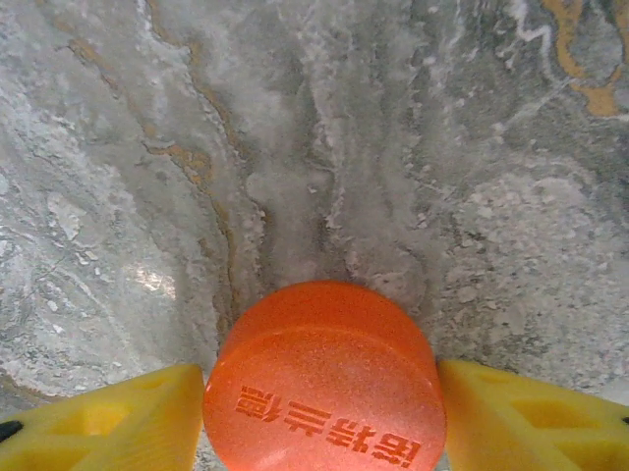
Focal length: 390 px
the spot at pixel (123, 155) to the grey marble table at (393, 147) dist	57 mm
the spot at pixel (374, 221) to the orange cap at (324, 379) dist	33 mm
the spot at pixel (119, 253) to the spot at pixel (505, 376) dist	90 mm
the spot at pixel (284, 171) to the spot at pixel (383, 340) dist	39 mm
